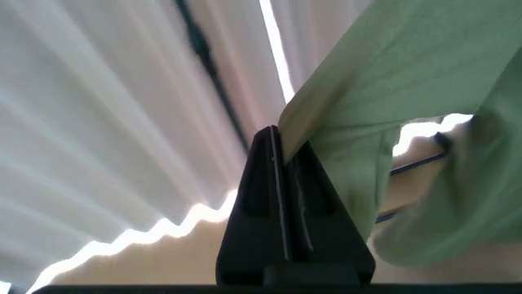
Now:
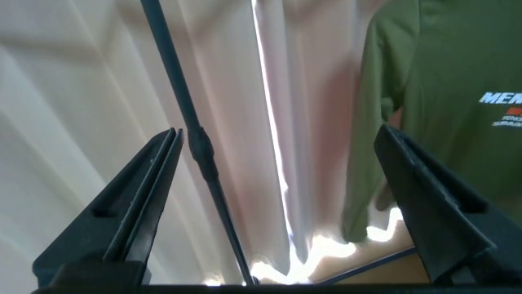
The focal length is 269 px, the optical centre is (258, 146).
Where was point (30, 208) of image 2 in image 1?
[78, 120]
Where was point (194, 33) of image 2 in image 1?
out of view
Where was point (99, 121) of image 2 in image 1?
[117, 35]
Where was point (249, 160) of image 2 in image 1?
[257, 71]
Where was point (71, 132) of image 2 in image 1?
[95, 46]
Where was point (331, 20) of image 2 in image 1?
out of view
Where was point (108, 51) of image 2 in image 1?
out of view
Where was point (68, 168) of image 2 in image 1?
[100, 83]
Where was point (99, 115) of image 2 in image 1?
[116, 29]
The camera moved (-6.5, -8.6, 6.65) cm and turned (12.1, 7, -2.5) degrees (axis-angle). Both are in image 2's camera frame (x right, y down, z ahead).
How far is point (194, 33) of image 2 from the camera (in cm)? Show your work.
Match in image 1: out of view, so can't triangulate
Depth ≈ 50.9 cm
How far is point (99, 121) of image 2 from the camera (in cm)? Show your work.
Match in image 1: (117, 35)
Lens distortion: small
Without the rotation = (117, 35) rotated by (-12.1, -7, 2.5) degrees = (87, 85)
Parallax in y = 85 − 121 = -36 px
Pixels from centre = 85 − 146 = -61 px
Depth = (focal length × move down − pixels from centre × move ahead) ÷ parallax = (269 × (-8.6) − (-61) × 6.65) ÷ (-36) = (-2313.4 − (-405.65)) ÷ (-36) = -1907.75 ÷ (-36) = 53.0 cm
